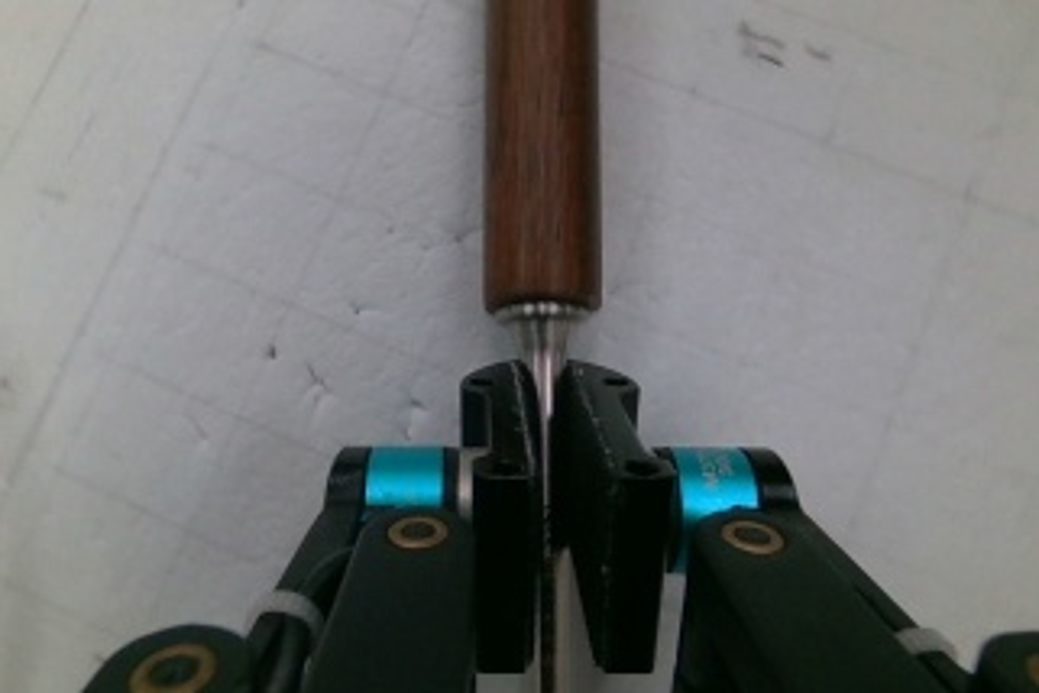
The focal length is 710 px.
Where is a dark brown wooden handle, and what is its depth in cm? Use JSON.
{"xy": [538, 34], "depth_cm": 8.9}
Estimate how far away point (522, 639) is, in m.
0.080
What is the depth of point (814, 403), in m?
0.110
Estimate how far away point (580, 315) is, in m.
0.090
